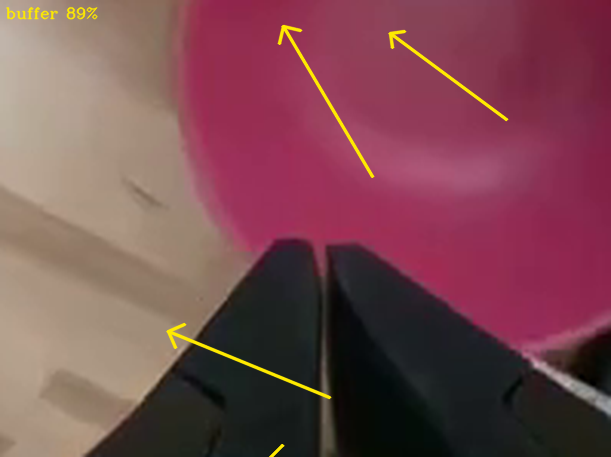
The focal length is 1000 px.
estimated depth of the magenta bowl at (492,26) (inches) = 12
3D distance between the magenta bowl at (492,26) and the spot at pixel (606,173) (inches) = 2
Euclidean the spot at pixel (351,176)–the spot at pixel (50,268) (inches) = 4
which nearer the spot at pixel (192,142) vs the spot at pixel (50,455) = spot at pixel (192,142)
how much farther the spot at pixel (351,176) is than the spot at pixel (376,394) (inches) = 8
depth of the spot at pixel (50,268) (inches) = 12
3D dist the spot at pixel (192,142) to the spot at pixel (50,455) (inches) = 6
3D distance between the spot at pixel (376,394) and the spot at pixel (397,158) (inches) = 9
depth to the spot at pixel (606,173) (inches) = 11
